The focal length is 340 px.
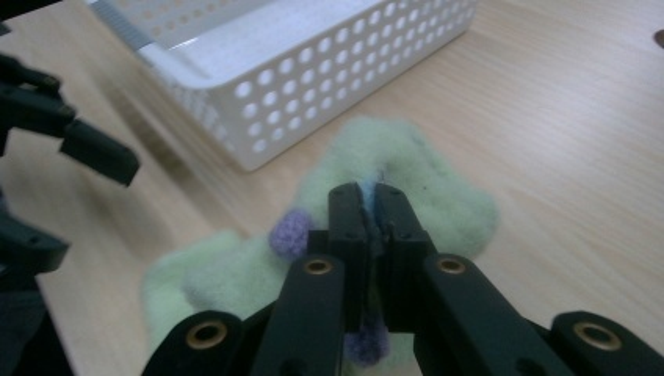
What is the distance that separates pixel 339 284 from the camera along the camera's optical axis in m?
0.062

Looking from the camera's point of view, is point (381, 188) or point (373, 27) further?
point (373, 27)

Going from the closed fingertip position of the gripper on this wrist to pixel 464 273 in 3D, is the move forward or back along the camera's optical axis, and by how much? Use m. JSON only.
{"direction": "back", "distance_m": 0.046}

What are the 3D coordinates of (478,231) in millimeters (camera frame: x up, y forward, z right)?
(-18, 137, 60)

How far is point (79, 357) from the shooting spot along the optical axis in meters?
0.176

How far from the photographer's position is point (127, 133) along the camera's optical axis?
0.272 metres

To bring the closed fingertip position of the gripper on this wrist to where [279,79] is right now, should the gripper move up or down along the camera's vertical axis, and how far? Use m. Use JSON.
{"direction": "up", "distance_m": 0.070}

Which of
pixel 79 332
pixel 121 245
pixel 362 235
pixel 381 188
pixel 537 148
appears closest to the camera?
pixel 362 235

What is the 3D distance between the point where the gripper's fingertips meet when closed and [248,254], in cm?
8.0

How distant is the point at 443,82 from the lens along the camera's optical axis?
28.8cm

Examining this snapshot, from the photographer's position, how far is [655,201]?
21.0 centimetres

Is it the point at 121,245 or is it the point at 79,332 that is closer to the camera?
the point at 79,332

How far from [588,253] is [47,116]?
305mm

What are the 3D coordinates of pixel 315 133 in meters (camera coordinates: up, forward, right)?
(0.041, 0.261, -0.012)

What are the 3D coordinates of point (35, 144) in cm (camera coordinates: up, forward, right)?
(3.4, 27.1, -23.8)

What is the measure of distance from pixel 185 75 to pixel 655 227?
0.919ft

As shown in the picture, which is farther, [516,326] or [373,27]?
[373,27]

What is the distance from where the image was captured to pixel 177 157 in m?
0.255

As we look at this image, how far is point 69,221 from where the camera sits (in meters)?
0.226

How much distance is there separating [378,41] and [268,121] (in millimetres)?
99

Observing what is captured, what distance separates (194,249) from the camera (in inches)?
7.94

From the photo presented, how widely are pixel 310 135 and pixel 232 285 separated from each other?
0.133m

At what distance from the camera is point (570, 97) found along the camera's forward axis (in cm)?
27.1

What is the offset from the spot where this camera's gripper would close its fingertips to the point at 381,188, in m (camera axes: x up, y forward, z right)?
(0.006, -0.012, 0.006)

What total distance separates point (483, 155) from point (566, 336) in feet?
0.669

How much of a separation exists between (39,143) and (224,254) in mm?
212

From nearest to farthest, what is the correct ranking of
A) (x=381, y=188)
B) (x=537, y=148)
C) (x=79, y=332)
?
(x=381, y=188)
(x=79, y=332)
(x=537, y=148)
